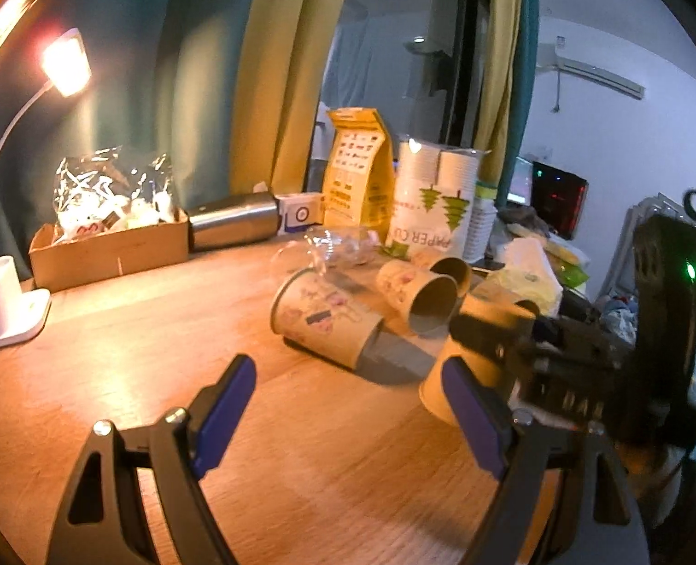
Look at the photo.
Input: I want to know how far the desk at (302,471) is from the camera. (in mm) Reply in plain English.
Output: The desk at (302,471) sits about 170 millimeters away.
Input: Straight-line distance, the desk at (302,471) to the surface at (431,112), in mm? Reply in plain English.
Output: That's roughly 1986 millimeters.
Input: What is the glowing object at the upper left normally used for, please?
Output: Lighting up a workspace.
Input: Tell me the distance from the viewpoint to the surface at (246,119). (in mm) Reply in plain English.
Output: Somewhere near 401 millimeters.
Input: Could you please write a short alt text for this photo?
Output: A gripper reaches over a lamplit wooden table with paper cups lying on their sides.
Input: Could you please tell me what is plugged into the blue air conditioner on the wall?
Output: The air conditioner is white, not blue.
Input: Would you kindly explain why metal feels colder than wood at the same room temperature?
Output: Metal conducts heat away from your skin faster than wood does.
